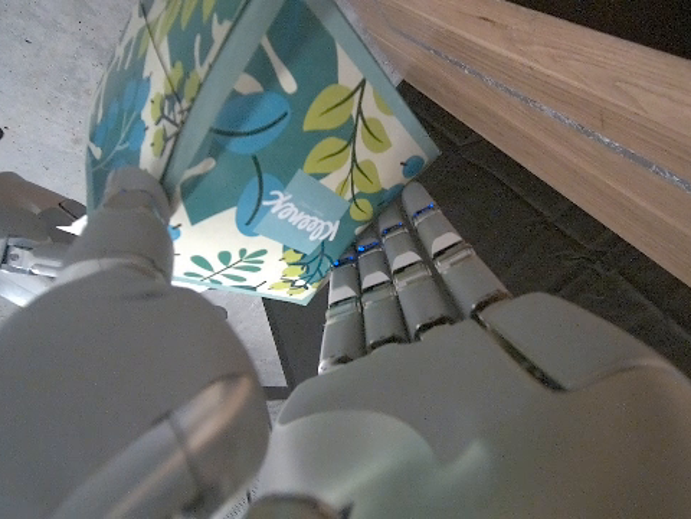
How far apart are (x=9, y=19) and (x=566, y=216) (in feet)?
3.72

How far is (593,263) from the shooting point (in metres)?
0.54

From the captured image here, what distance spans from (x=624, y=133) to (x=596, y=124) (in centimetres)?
3.6

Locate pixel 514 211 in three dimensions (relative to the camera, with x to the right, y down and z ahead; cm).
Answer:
(36.9, -9.6, 66.7)

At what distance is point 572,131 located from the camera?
1.310 feet

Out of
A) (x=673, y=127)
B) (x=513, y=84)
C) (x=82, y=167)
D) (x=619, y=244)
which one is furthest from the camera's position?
(x=82, y=167)

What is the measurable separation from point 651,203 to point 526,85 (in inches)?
8.27

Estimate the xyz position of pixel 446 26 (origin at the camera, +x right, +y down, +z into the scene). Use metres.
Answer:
(0.157, -0.325, 0.484)

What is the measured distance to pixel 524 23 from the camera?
0.32m

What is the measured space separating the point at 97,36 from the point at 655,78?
3.229 feet

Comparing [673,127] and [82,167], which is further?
[82,167]

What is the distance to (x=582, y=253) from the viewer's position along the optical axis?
55.9 centimetres

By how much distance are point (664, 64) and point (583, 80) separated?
0.09 m

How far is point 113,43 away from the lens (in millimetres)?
777

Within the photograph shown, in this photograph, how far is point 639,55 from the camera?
0.23 meters

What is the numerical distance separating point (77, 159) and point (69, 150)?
0.02 metres

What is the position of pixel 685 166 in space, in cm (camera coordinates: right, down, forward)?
(32.1, -8.0, 27.4)

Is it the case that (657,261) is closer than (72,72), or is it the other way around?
(657,261)

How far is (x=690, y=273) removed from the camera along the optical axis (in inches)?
16.27

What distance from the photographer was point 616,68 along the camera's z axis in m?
0.26

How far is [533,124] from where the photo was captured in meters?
0.48

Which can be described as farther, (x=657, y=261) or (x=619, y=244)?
(x=619, y=244)

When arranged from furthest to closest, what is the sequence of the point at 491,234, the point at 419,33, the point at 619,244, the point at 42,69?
the point at 42,69 → the point at 491,234 → the point at 419,33 → the point at 619,244
